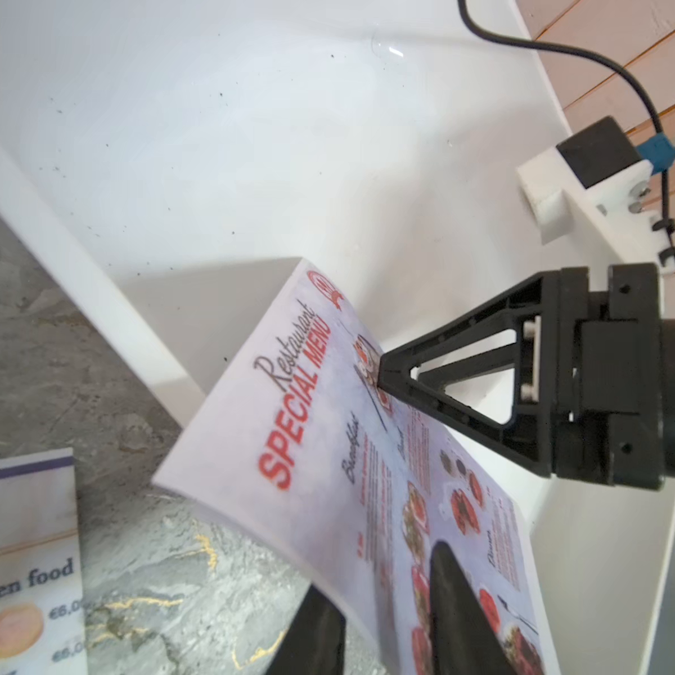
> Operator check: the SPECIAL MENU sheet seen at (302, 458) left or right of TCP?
Left, no doubt.
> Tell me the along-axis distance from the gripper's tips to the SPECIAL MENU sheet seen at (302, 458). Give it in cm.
The SPECIAL MENU sheet seen at (302, 458): 1.0 cm.
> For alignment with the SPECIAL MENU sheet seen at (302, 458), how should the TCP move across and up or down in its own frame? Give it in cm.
The gripper should go 2.2 cm left and 2.2 cm up.
